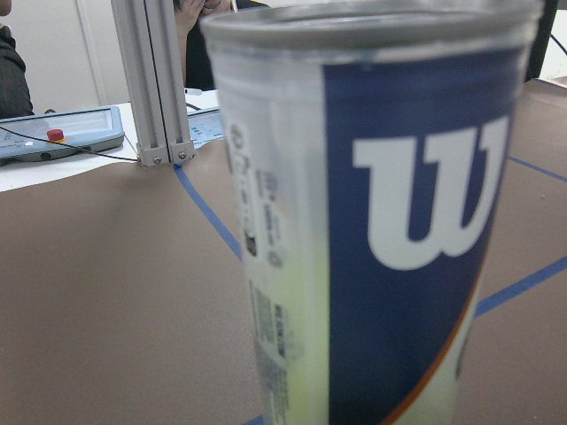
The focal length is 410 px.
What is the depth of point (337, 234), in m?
0.098
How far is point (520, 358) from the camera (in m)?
0.269
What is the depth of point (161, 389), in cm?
25.3
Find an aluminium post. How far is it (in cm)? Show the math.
Location: (159, 89)
Opposite edges: (127, 85), (181, 75)
Size in the image = √((181 - 127)² + (85 - 75)²) = 55 px
True size ≈ 6.2 cm
Depth = focal length · true size / size in the image = 410 · 6.2 / 55 = 46.2 cm
